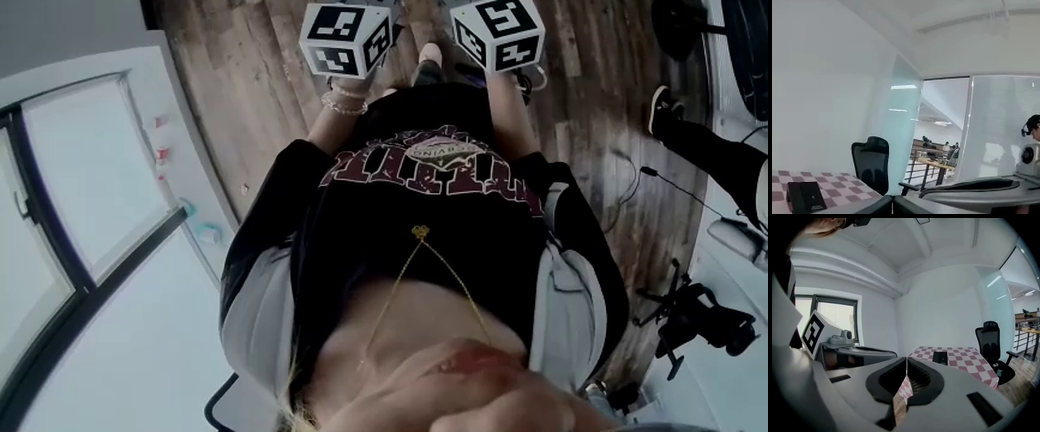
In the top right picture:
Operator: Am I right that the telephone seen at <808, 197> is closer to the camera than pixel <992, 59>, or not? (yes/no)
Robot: yes
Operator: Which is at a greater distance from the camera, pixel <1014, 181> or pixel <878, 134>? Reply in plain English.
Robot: Pixel <878, 134>, by depth.
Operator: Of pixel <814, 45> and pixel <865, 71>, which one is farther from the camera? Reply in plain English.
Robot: Pixel <865, 71>, I'd say.
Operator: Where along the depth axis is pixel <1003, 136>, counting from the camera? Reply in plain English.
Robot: 1.74m, roughly.
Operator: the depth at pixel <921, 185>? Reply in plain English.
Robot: 3.03m from the camera.
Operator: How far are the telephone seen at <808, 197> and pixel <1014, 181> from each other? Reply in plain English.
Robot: Just about 0.56m.
